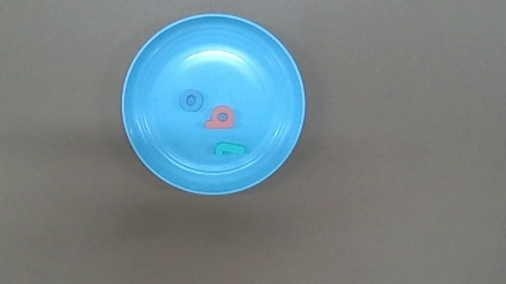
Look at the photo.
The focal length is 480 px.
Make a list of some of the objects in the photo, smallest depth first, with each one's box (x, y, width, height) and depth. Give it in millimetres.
blue plate: [122, 14, 184, 181], 539 mm
red plastic piece: [205, 105, 30, 24], 542 mm

